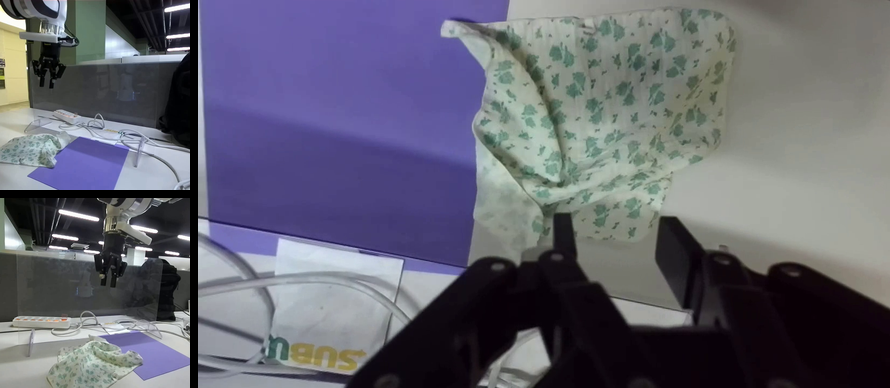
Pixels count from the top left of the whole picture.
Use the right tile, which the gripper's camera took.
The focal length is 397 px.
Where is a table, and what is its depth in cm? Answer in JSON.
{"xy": [803, 160], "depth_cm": 47.7}
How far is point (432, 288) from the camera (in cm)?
45.8
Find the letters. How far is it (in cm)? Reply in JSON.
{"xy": [314, 352], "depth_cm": 45.1}
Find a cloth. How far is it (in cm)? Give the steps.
Location: (614, 108)
Opposite edges: (475, 140), (725, 125)
Size in pixels = √((725 − 475)² + (140 − 125)²) = 250 px
Physical size ≈ 27.7 cm
Distance = focal length × physical size / size in pixels = 397 × 27.7 / 250 = 44.0 cm
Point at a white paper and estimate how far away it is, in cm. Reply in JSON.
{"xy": [333, 301], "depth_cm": 43.8}
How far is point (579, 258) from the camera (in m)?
0.476
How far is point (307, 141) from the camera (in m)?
0.394
